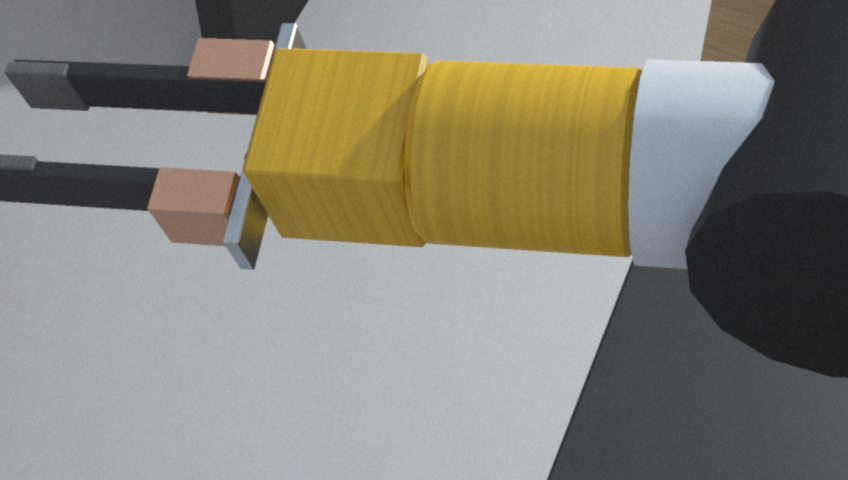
> What's the distance from my viewpoint to the surface at (690, 196)?
47.5 centimeters.
> Depth of the surface at (0, 185) from the viewer?
55.8 centimeters.
> Not the pixel distance, the real one: how far is the surface at (311, 214) from the surface at (392, 433)?
135.5 centimeters.
> Tell me how far into the scene the surface at (554, 269) sits, measured from the camera.
201.2 centimeters.
> Tell me if the surface at (311, 214) is nearer to the camera than 30 centimeters.
No.
